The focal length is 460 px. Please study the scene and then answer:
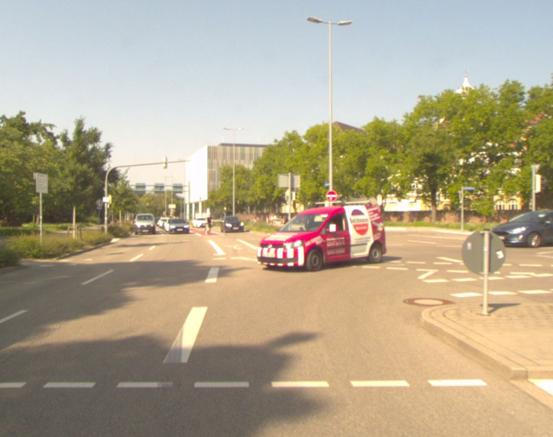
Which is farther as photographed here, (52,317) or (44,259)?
(44,259)

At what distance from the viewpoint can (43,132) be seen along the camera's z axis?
46.8 meters

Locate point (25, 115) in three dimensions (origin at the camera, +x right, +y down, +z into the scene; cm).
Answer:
(-2390, -976, 4079)

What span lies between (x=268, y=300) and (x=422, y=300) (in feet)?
9.31

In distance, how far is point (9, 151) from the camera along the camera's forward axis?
2767cm

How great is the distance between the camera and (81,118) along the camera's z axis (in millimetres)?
22696

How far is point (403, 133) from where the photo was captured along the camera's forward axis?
70.7 metres

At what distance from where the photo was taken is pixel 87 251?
70.0 feet

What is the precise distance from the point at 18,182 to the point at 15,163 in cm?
132

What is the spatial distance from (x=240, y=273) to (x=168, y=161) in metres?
21.7

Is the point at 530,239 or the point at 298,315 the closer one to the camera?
the point at 298,315

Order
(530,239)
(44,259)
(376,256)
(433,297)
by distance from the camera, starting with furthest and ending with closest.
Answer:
(530,239) > (44,259) > (376,256) > (433,297)

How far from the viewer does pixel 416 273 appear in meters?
13.0

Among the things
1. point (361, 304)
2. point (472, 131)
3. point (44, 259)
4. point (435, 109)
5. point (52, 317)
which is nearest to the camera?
point (52, 317)

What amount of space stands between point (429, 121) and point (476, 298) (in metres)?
60.3

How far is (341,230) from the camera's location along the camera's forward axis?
42.9 feet

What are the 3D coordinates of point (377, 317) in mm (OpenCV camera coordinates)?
(1532, 1563, 7567)

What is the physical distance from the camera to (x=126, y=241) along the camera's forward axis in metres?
31.1

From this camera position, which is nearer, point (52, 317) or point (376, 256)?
point (52, 317)

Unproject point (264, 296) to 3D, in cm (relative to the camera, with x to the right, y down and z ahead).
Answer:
(-31, 159, 933)

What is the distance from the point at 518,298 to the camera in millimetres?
9421

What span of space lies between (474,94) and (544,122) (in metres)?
8.74

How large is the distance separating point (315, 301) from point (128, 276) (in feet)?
20.1
